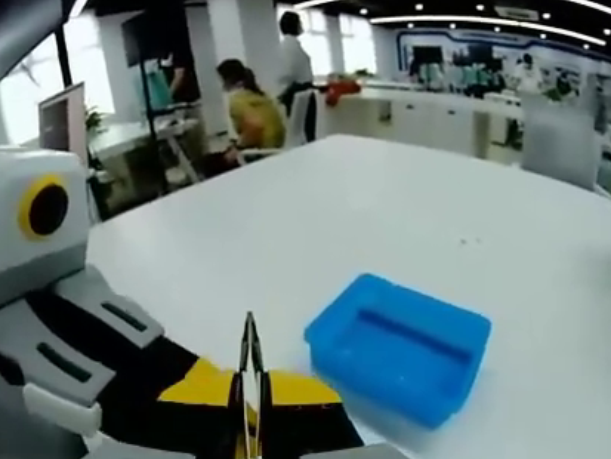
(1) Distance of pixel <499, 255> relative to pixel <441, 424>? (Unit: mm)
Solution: 336 mm.
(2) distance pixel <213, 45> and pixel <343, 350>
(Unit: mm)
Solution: 4932 mm.
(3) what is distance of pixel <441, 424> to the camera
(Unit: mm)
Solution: 224 mm.
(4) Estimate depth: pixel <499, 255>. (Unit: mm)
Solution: 460 mm.
